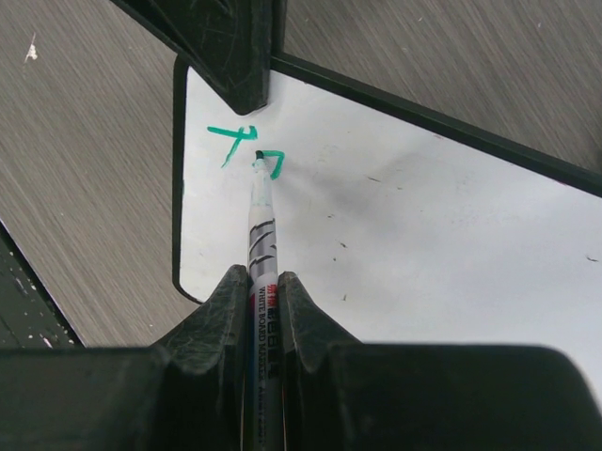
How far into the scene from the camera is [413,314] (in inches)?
9.17

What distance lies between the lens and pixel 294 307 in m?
0.105

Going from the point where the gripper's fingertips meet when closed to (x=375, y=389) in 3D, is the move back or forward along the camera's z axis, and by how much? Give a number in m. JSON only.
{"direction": "back", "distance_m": 0.115}

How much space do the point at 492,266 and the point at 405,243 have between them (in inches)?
1.54

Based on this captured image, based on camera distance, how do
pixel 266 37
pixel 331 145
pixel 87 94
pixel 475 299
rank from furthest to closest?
pixel 87 94 > pixel 475 299 > pixel 331 145 > pixel 266 37

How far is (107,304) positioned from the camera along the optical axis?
1.051 ft

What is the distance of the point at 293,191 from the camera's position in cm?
18.7

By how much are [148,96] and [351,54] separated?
0.161 metres

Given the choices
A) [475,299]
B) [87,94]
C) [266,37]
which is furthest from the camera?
[87,94]

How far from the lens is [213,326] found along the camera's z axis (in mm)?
91

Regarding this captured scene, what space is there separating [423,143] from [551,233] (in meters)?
0.067

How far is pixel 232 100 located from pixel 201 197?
0.075 meters

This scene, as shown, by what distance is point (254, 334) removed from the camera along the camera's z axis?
0.367ft

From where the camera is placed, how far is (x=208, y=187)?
204 mm

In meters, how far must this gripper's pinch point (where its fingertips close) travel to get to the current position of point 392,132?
0.071

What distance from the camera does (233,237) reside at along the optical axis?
0.228 meters

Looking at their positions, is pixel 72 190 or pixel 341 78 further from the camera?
pixel 72 190

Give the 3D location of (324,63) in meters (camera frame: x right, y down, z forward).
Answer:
(0.018, -0.124, 0.315)

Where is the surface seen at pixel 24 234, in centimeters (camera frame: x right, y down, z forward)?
(-22.5, 0.7, 31.4)

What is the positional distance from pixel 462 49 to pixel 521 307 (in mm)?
208

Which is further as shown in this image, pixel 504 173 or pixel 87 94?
pixel 87 94

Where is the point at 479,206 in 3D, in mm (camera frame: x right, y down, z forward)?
(71, -8, 167)

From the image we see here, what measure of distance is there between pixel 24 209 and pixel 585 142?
44.4 centimetres

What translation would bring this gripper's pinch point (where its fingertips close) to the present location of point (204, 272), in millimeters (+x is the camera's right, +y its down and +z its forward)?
(-51, 12, 117)

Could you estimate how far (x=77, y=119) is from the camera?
0.310 m

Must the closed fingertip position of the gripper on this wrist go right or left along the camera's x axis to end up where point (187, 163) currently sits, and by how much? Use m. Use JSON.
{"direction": "left", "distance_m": 0.042}

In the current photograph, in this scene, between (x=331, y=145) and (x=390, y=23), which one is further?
(x=390, y=23)
